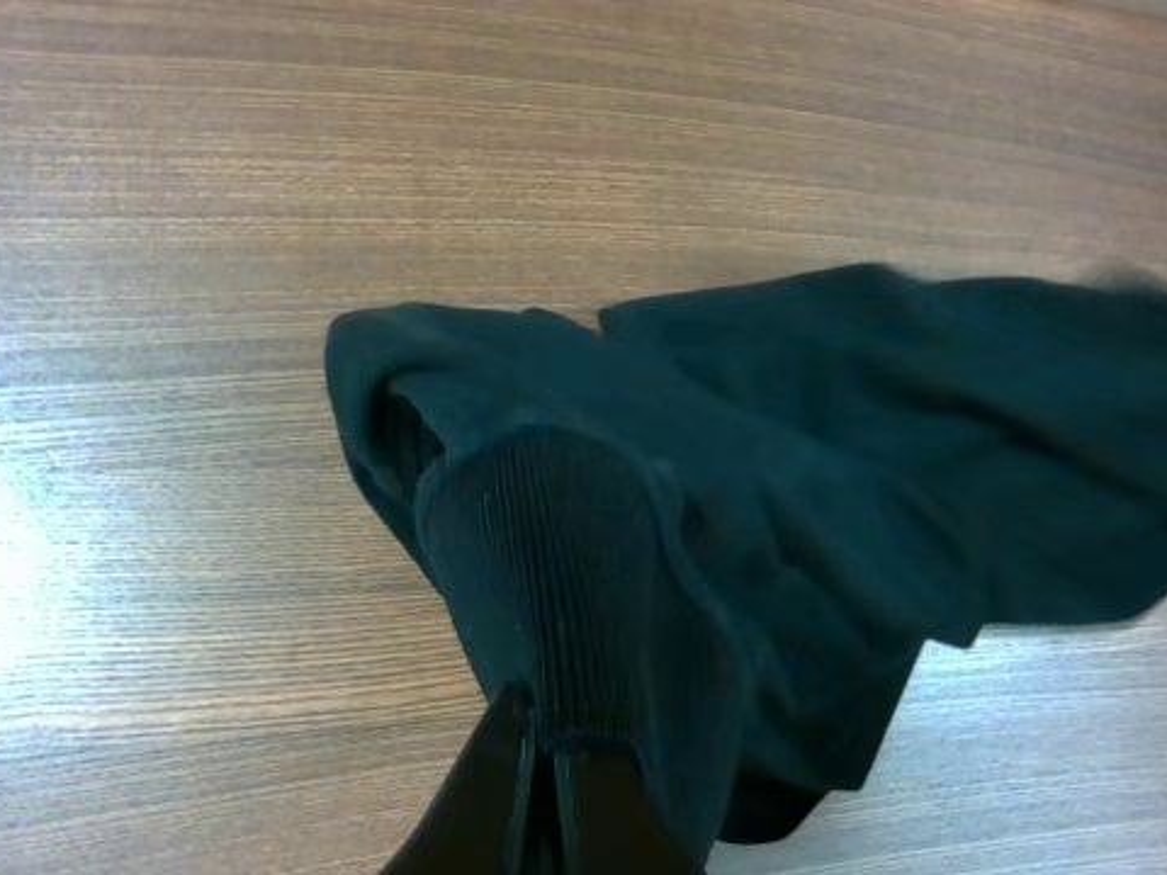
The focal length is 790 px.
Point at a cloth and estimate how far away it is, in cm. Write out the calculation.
Location: (910, 460)
Endpoints: (821, 274), (865, 780)
Apparent size = √((865 - 821)² + (780 - 274)²) = 508 px
Real size ≈ 24.0 cm
Distance = focal length × real size / apparent size = 790 × 24.0 / 508 = 37.3 cm
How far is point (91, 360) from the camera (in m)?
0.31
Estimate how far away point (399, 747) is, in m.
0.31
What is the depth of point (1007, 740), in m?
0.38
